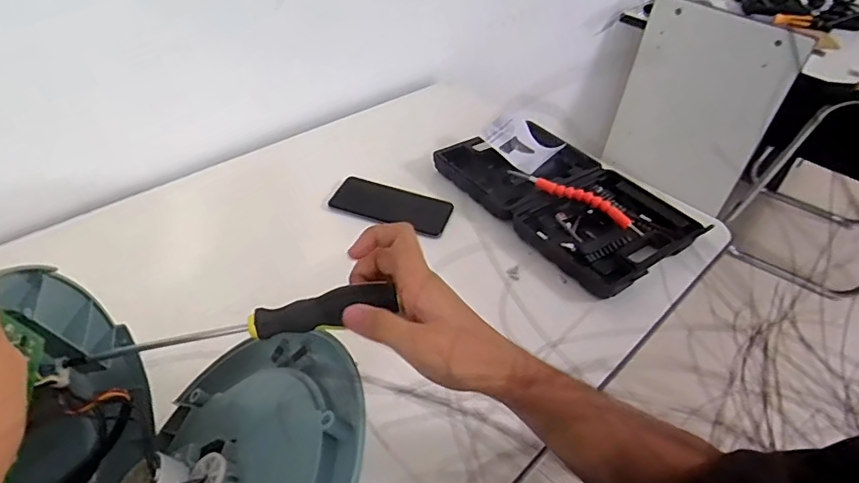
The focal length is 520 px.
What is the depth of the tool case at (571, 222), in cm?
75.4
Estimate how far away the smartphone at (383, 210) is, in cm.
72.6
